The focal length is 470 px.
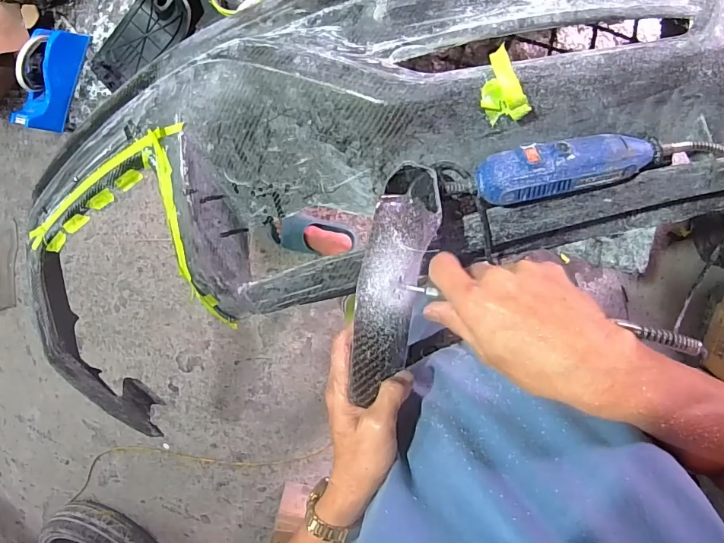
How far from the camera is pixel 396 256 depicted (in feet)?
1.155

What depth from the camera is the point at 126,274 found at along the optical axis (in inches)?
58.34

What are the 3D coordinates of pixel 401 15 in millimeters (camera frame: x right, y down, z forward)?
(39, -252, 410)

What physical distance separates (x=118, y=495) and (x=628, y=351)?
2165 mm

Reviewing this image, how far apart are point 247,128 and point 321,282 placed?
18.3cm

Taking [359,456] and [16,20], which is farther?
[16,20]

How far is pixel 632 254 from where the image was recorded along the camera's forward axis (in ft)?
1.740

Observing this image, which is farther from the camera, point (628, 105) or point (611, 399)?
point (628, 105)

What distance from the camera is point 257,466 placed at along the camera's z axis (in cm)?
159.4

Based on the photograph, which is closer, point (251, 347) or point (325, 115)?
point (325, 115)

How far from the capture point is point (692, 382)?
249 millimetres

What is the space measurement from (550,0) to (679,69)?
153 mm

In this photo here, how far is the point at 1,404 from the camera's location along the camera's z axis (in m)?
1.747

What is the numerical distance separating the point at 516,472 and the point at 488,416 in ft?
0.206

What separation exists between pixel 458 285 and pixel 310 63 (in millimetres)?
254

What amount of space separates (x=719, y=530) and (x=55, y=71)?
0.873 meters

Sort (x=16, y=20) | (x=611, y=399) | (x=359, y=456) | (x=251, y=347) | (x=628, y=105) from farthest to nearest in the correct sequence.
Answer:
(x=251, y=347)
(x=16, y=20)
(x=628, y=105)
(x=359, y=456)
(x=611, y=399)

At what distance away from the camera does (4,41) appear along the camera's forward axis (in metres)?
0.499

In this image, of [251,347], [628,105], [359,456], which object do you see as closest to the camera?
[359,456]

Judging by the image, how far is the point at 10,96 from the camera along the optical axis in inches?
24.64

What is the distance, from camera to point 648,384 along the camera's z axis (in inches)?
9.36

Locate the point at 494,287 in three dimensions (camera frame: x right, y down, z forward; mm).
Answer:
(79, 10, 272)

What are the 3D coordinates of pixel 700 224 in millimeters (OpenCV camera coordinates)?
(1156, -152, 1286)
